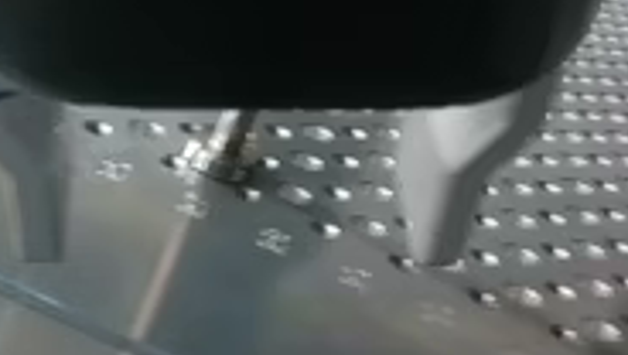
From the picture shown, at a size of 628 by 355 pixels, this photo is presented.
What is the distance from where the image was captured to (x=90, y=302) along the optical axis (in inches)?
7.45

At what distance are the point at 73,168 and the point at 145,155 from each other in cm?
2.2

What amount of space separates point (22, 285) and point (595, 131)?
25.2 cm

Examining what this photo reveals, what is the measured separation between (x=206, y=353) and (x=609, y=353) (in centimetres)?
10.6

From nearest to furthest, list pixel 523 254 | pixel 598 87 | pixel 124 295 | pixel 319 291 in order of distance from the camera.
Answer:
pixel 124 295, pixel 319 291, pixel 523 254, pixel 598 87

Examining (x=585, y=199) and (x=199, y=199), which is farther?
(x=585, y=199)

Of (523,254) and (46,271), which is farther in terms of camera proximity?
(523,254)

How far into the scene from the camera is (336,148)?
28.7 centimetres

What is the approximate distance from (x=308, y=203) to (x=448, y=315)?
4.4 centimetres

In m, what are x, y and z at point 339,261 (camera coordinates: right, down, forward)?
(0.006, 0.019, 0.238)

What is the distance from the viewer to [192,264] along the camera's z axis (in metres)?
0.213

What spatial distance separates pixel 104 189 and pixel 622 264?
149mm

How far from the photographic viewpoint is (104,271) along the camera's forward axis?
19.8cm

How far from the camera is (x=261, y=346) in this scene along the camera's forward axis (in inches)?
7.85

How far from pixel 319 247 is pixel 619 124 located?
0.198 meters

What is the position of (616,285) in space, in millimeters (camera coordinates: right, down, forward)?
(77, 28, 283)

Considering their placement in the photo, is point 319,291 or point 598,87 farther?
point 598,87

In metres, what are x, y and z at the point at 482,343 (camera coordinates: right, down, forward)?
(0.036, 0.036, 0.233)

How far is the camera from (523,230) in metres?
0.290

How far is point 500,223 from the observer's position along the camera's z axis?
11.33 inches

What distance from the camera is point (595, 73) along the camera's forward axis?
0.446m

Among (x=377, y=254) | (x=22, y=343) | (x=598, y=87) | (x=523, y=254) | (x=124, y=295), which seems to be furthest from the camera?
(x=598, y=87)

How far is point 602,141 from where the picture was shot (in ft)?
1.236
